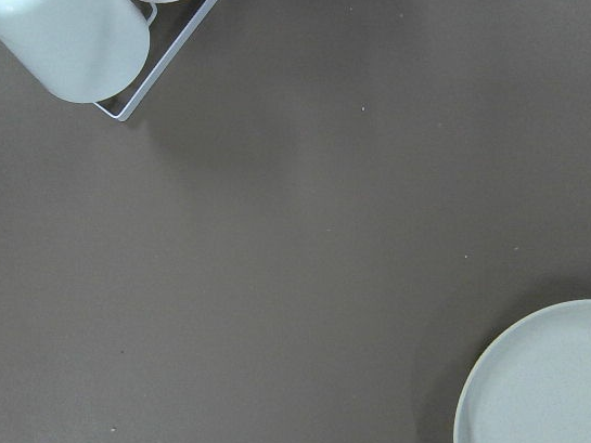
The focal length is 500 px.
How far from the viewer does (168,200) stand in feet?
1.282

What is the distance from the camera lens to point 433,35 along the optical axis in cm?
38.8

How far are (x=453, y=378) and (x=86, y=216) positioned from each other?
0.312 m

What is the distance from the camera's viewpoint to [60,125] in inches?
15.36

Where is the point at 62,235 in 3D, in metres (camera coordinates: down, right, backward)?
(0.011, -0.183, -0.391)

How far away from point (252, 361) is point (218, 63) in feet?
0.764

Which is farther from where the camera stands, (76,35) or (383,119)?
(383,119)

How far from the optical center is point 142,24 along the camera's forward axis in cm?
28.7

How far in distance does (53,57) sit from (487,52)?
0.305m

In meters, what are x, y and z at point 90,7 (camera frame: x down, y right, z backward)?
(-0.106, -0.101, -0.246)

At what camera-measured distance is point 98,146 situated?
0.390 m

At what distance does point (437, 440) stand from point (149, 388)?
8.95 inches

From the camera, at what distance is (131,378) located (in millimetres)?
392

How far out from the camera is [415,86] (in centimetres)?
38.9

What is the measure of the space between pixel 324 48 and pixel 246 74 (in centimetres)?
6.3

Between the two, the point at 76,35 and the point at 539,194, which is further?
the point at 539,194

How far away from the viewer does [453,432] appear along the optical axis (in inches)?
15.49

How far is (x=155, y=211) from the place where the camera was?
15.38 inches

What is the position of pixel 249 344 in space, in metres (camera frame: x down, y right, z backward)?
(0.096, -0.035, -0.392)

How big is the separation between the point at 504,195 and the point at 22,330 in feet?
1.279
